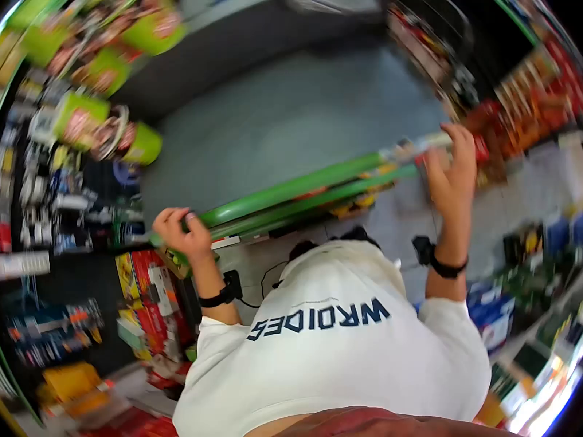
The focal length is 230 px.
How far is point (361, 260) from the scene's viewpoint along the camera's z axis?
1.534 ft

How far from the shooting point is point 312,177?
0.409 m

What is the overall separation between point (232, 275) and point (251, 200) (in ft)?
0.662

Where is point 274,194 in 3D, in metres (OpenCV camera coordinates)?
(-0.032, -0.044, 0.415)

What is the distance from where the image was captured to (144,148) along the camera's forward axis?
0.387 meters

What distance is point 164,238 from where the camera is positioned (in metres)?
0.375

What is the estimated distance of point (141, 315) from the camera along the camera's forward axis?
1139mm

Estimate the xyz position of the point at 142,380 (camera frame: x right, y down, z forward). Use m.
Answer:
(-1.032, 1.163, 1.000)

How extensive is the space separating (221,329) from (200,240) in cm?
18.7

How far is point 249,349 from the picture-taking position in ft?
0.897

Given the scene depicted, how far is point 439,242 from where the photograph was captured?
0.335 m

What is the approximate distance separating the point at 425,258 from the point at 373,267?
0.367ft

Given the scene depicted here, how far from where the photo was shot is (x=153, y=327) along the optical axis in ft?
3.745

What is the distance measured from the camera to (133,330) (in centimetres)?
103.2

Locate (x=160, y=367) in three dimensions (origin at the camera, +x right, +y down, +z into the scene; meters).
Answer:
(-0.902, 1.060, 1.116)
